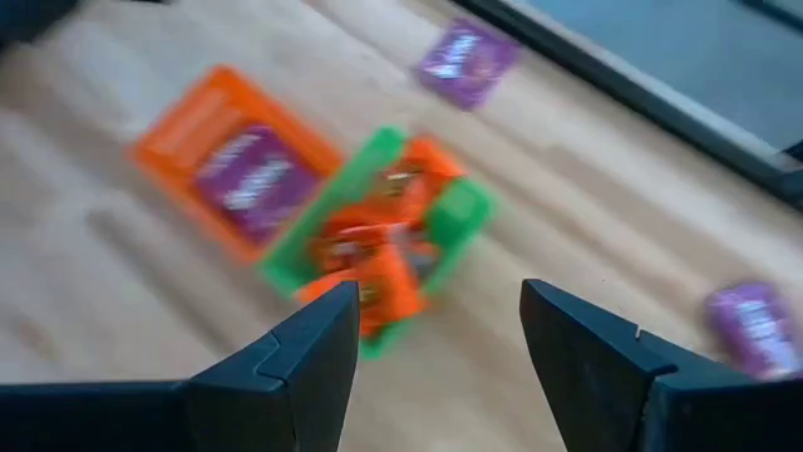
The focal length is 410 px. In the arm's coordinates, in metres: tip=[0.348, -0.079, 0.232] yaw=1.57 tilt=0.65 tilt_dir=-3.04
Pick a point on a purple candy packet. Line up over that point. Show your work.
Purple candy packet: pixel (251, 170)
Spot straight below the gripper: (447, 334)
Gap right in the picture ≈ -0.171 m
Gap up in the picture ≈ 0.140 m
Picture right, in the arm's axes = (cos(yaw), sin(yaw)) = (cos(1.57), sin(1.57)) = (0.001, 1.000)
Picture up, in the arm's axes = (-sin(yaw), cos(yaw)) = (-1.000, 0.001)
Move = gap right * picture right + gap up * picture up = -0.171 * (0.001, 1.000) + 0.140 * (-1.000, 0.001) = (-0.140, -0.171) m
Goal = tip + move = (0.348, -0.079) + (-0.140, -0.171) = (0.208, -0.250) m
Distance to move = sqrt((-0.140)^2 + (-0.171)^2) = 0.221 m
Lined up before the move (within 0.02 m)? 0.221 >= 0.02, so no
